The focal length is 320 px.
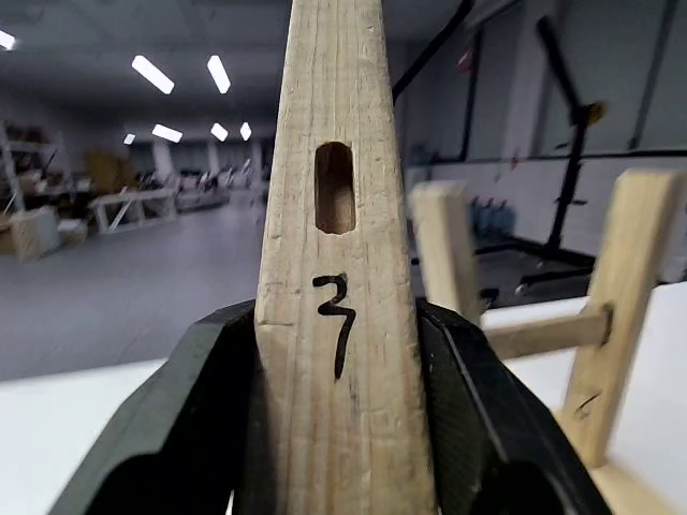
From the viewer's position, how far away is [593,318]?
0.219m

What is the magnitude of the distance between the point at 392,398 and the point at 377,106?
0.280 ft

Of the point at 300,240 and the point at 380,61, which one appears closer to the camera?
the point at 300,240

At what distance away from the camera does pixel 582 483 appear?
0.044 metres

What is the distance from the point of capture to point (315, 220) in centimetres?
8.8

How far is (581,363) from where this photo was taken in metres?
0.246

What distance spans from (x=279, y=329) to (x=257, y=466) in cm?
2.8

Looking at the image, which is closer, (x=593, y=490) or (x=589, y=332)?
(x=593, y=490)

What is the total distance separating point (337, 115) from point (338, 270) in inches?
2.03

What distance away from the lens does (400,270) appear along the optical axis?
81mm

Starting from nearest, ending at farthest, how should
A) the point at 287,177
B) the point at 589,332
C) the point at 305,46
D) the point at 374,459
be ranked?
the point at 374,459 < the point at 287,177 < the point at 305,46 < the point at 589,332

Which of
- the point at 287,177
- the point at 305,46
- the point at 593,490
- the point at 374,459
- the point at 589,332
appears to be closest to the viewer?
the point at 593,490

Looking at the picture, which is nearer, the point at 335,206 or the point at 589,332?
the point at 335,206

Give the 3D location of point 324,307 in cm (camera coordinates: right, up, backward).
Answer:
(-0.5, -0.6, -7.9)

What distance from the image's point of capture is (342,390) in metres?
0.072

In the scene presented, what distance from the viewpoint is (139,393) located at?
2.22 inches

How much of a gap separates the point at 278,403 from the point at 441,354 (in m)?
0.036

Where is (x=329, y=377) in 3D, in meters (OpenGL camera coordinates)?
(-0.003, -0.022, -0.073)

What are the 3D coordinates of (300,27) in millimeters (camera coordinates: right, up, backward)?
(-16, 92, -118)

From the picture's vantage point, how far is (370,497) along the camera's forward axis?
0.064 m

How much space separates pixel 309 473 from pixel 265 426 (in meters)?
0.013

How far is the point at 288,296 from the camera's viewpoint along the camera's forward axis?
0.080 meters
